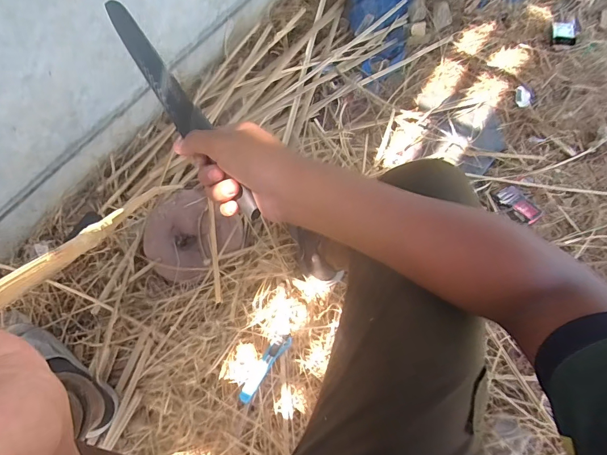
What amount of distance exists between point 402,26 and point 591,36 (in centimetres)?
51.7

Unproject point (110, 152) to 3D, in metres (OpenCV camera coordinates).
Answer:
(-0.489, -0.185, 0.927)

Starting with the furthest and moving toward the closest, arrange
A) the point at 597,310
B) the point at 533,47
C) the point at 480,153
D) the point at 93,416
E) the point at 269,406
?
1. the point at 533,47
2. the point at 480,153
3. the point at 269,406
4. the point at 93,416
5. the point at 597,310

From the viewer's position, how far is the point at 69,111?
2.607 ft

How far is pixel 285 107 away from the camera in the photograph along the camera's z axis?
104.2 centimetres

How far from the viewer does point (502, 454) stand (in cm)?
63.4

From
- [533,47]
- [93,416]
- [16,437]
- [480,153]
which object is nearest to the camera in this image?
[16,437]

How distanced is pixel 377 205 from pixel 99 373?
67.2cm

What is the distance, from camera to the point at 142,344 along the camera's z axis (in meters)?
0.758

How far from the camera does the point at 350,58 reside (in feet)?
3.662

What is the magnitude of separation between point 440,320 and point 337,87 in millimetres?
874

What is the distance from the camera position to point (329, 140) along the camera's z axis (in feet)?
3.207

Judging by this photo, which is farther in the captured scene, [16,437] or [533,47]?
[533,47]

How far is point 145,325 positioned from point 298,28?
960 millimetres

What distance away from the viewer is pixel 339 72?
108.9cm

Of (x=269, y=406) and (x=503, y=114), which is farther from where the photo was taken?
(x=503, y=114)

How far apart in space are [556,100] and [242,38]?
0.872 meters

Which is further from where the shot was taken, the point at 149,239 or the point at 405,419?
the point at 149,239

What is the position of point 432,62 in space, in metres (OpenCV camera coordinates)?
(0.368, -0.470, 1.133)

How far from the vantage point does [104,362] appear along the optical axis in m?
0.707

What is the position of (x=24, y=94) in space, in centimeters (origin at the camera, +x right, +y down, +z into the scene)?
(-53.3, -25.1, 69.5)

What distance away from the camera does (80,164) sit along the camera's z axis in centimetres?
87.9

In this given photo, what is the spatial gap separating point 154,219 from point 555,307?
2.328 ft
